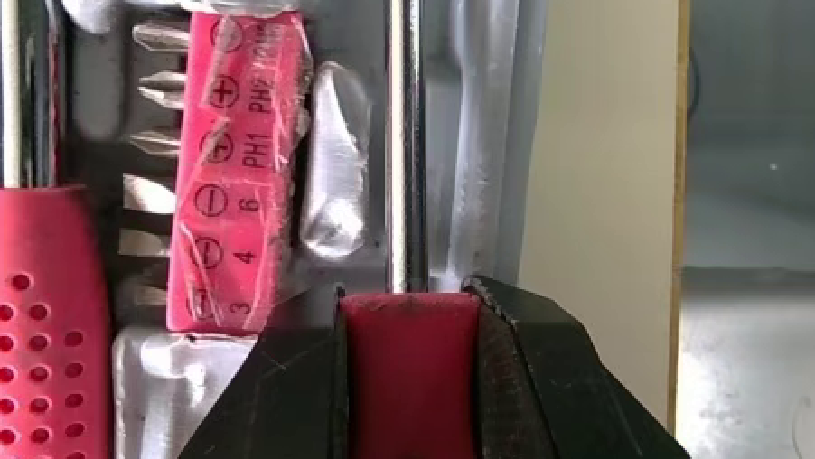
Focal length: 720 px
Operator: How far is the dimpled red handle seen at column 33, row 317 to the red bit holder seen at column 250, row 64? Report lengths in m. Number only.
Robot: 0.048
Operator: how long the red bit holder seen at column 250, row 64 in real life
Report lengths in m. Number only.
Robot: 0.045
Operator: Is the width of the red bit holder seen at column 250, row 64 above 0.04 m?
Robot: no
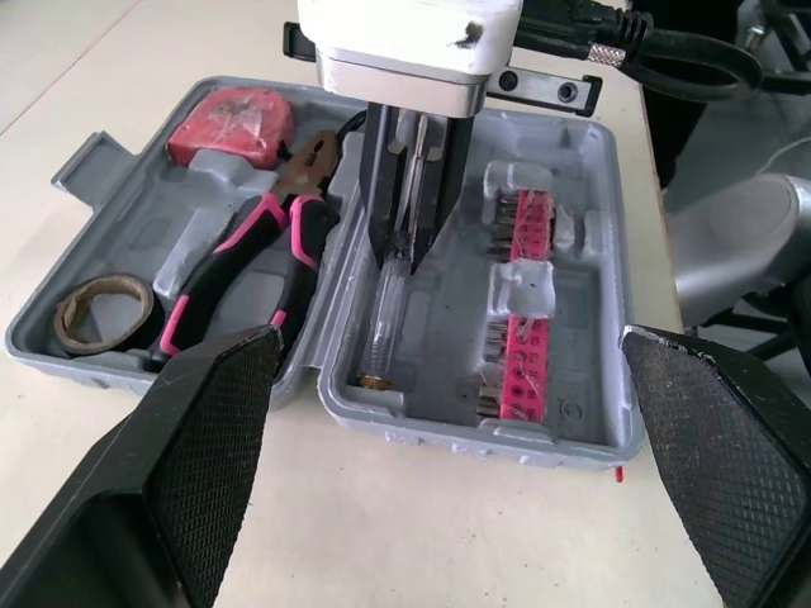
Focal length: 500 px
Operator: How far is the tool case seen at column 145, row 196 to the dark tape roll seen at column 71, row 310? Report lengths in m. Number only.
Robot: 0.074
Operator: Is the width of the dark tape roll seen at column 71, row 310 above 0.02 m?
Robot: yes
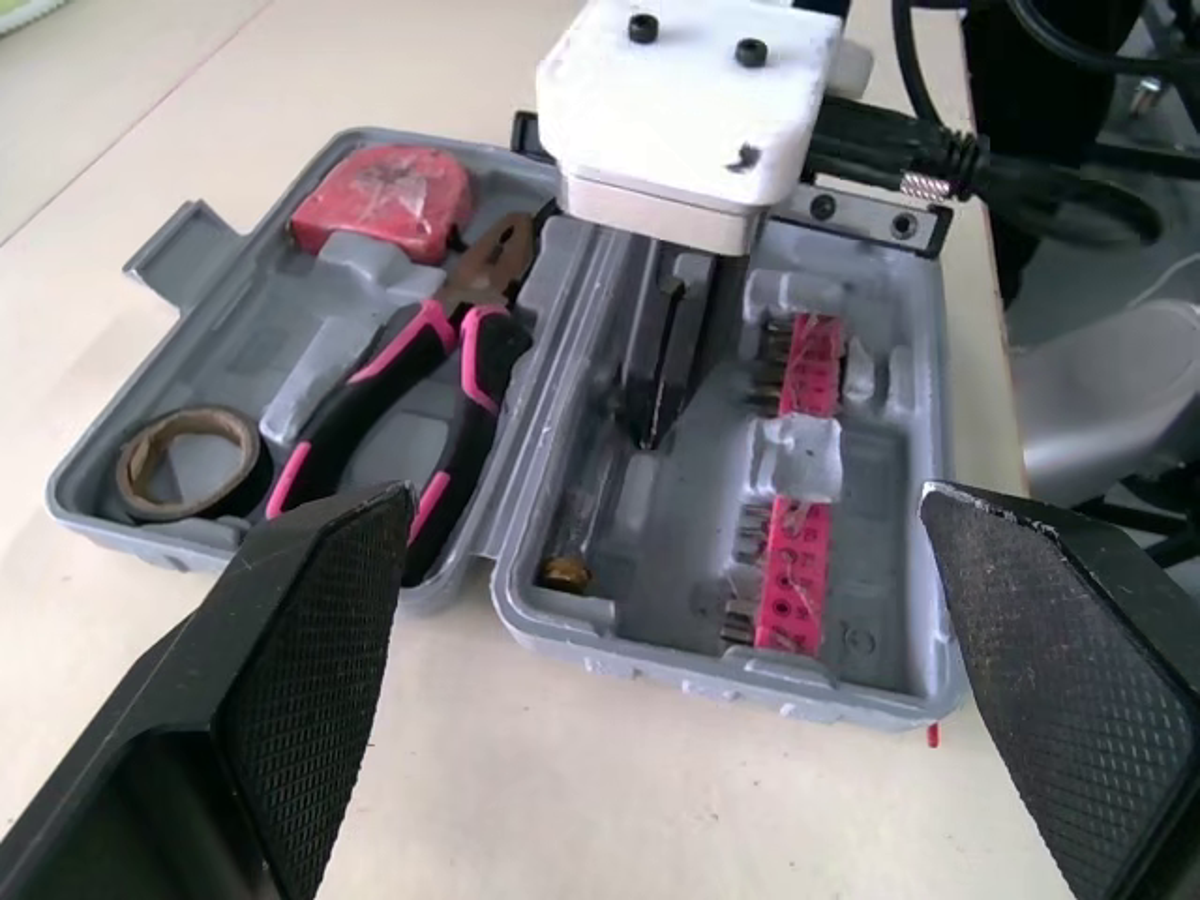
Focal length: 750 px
Operator: How far is the tape roll seen at column 143, row 450 to the tool case seen at column 272, row 310? Report lengths in m. Number only.
Robot: 0.071
Operator: Is the width of the tape roll seen at column 143, row 450 above 0.11 m?
Robot: no
